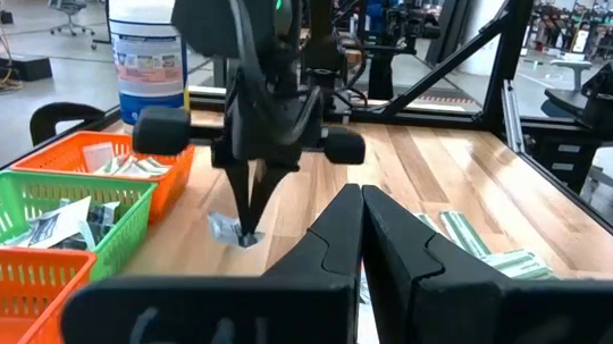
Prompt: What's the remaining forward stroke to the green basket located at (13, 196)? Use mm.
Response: 223 millimetres

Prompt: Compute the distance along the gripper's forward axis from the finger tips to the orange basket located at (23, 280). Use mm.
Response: 114 millimetres

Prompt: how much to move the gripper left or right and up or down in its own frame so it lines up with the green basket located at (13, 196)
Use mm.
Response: 327 millimetres to the left; 117 millimetres down

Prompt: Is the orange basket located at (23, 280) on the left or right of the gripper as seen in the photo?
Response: left

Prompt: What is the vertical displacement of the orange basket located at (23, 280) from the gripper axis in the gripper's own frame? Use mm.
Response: 126 millimetres down

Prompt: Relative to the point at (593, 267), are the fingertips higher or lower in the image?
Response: higher

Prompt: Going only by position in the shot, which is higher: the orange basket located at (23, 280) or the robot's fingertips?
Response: the robot's fingertips

